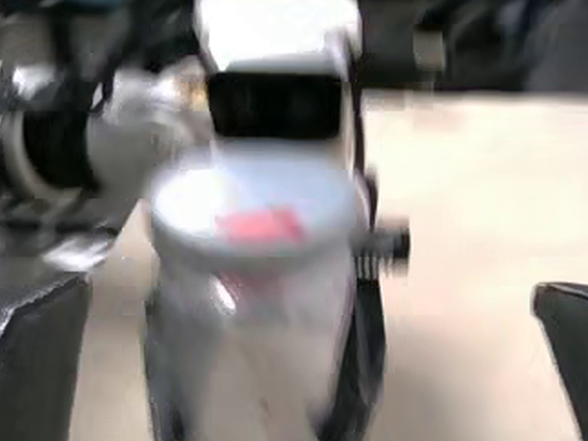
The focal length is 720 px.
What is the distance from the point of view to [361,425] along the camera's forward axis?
0.20 m

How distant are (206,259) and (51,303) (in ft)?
0.23

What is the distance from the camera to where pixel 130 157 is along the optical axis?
1.171ft

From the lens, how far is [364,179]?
278 mm

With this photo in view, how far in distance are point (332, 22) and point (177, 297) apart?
97 mm

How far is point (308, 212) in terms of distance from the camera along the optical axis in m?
0.17

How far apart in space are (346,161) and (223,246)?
3.56 inches

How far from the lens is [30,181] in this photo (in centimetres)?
38.6

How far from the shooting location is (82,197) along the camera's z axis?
39.3 centimetres

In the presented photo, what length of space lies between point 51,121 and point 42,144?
1.5 cm

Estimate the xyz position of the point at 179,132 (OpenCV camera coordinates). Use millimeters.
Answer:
(-53, -41, 332)

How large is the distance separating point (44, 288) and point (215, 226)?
7.2 centimetres

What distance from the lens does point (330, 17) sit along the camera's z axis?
0.699 ft

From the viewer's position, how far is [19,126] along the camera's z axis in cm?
37.4

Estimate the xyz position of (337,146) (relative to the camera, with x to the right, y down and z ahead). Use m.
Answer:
(0.014, -0.023, 0.228)

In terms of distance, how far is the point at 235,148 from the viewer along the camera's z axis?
24.0cm

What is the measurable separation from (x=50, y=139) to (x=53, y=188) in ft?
0.10

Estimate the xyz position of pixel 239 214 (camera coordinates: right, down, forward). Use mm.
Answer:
(-13, -2, 164)
